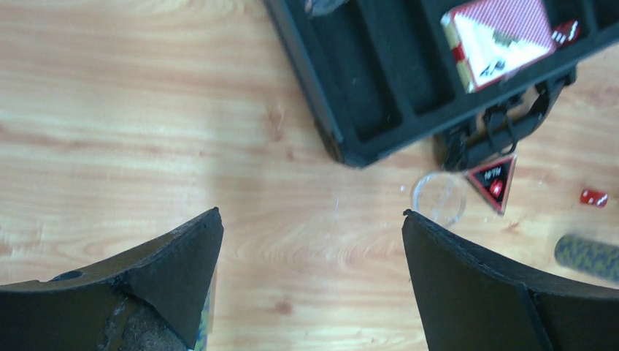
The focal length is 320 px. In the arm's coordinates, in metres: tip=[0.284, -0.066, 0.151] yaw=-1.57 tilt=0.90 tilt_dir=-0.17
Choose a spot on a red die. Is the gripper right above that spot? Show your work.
Red die: pixel (594, 197)
Going straight down, the gripper lands at: (279, 195)
Gap right in the image ≈ 0.361 m
Gap up in the image ≈ -0.004 m
Image right, in the arm's axes = (cos(yaw), sin(yaw)) = (cos(-1.57), sin(-1.57)) = (0.001, -1.000)
Image up, in the arm's axes = (-sin(yaw), cos(yaw)) = (1.000, 0.001)
Move = gap right × image right + gap up × image up = 0.361 × (0.001, -1.000) + (-0.004) × (1.000, 0.001) = (-0.004, -0.361) m
Target = tip + move = (0.284, -0.066) + (-0.004, -0.361) = (0.280, -0.427) m
Distance to move = √((-0.004)² + (-0.361)²) = 0.361 m
Lined up (within 0.02 m)? 0.361 ≥ 0.02, so no
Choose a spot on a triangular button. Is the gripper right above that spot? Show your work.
Triangular button: pixel (488, 177)
Going straight down, the gripper lands at: (279, 195)
Gap right in the image ≈ 0.218 m
Gap up in the image ≈ 0.018 m
Image right, in the arm's axes = (cos(yaw), sin(yaw)) = (cos(-1.57), sin(-1.57)) = (0.001, -1.000)
Image up, in the arm's axes = (-sin(yaw), cos(yaw)) = (1.000, 0.001)
Move = gap right × image right + gap up × image up = 0.218 × (0.001, -1.000) + 0.018 × (1.000, 0.001) = (0.018, -0.218) m
Target = tip + move = (0.284, -0.066) + (0.018, -0.218) = (0.302, -0.284) m
Distance to move = √(0.018² + (-0.218)²) = 0.219 m
Lined up (within 0.02 m)? 0.219 ≥ 0.02, so no
